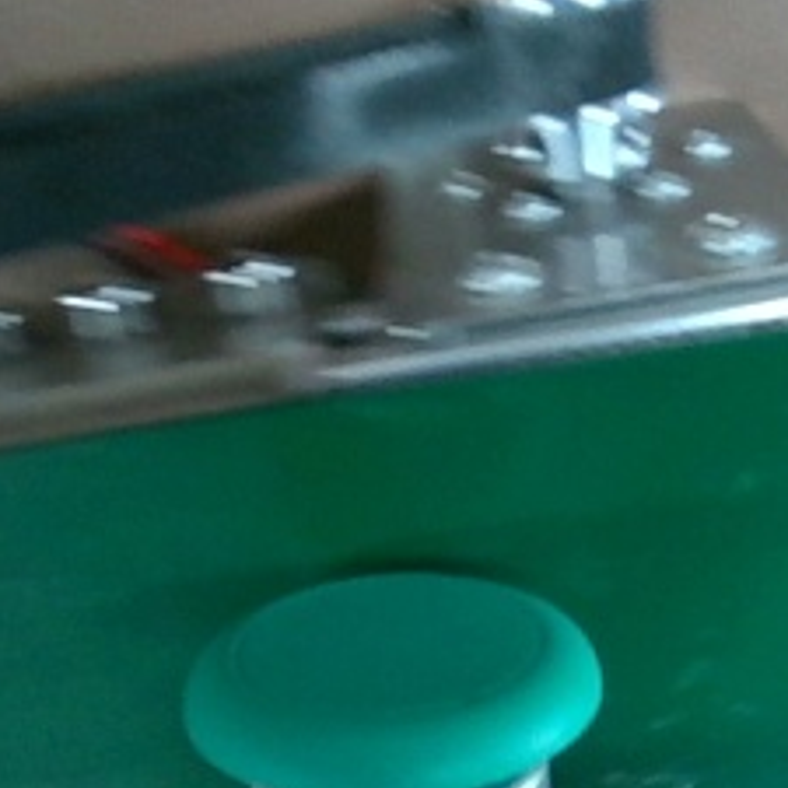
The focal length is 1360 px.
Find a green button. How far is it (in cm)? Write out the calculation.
Position in the image: (383, 688)
Opposite edges: (187, 691), (600, 691)
Apparent span = 600 - 187 = 413 px
Physical span ≈ 3.9 cm
Distance from the camera = focal length * physical span / apparent span = 1360 * 3.9 / 413 = 12.8 cm
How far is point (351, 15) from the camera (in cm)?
18.0
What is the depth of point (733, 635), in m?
0.155
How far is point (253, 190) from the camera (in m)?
0.143
